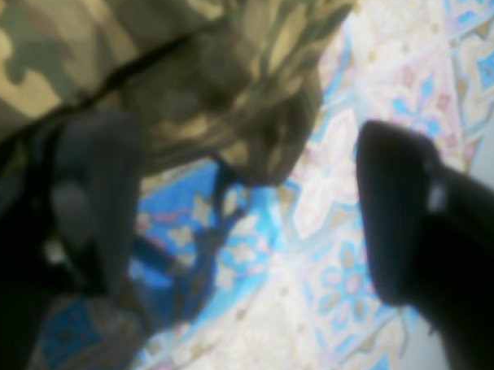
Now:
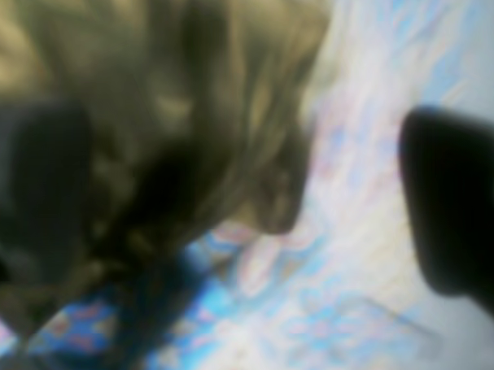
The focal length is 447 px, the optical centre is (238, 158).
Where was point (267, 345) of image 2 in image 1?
[307, 288]
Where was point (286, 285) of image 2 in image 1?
[333, 233]
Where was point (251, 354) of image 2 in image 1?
[293, 293]
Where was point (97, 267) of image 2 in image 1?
hidden
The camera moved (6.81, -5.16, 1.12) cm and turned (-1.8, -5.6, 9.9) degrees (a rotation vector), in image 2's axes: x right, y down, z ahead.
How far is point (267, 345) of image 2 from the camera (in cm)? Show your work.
Match in image 1: (307, 288)
Lens distortion: small
Corrected for the turn = (307, 288) rotated by (1.8, 5.6, -9.9) degrees = (372, 258)
Disparity in x = 372 - 267 = 105 px
Pixels from centre = 372 - 238 = 134 px
Depth = (focal length * move right - pixels from centre * move ahead) / disparity = (447 * 6.81 - 134 * 1.12) / 105 = (3044.07 - 150.08) / 105 = 2893.99 / 105 = 27.6 cm
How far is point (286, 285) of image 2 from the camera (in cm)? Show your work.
Match in image 1: (333, 233)
Lens distortion: small
Corrected for the turn = (333, 233) rotated by (1.8, 5.6, -9.9) degrees = (390, 199)
Disparity in x = 390 - 286 = 104 px
Pixels from centre = 390 - 238 = 152 px
Depth = (focal length * move right - pixels from centre * move ahead) / disparity = (447 * 6.81 - 152 * 1.12) / 104 = (3044.07 - 170.24) / 104 = 2873.83 / 104 = 27.6 cm
